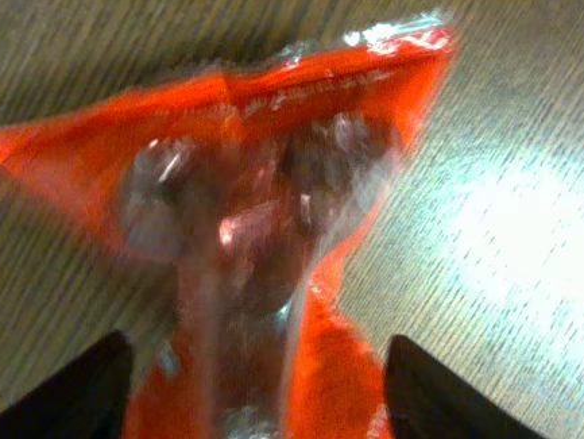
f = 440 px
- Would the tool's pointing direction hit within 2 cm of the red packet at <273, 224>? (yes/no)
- Yes
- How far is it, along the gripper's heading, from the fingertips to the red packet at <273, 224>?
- 4.8 cm
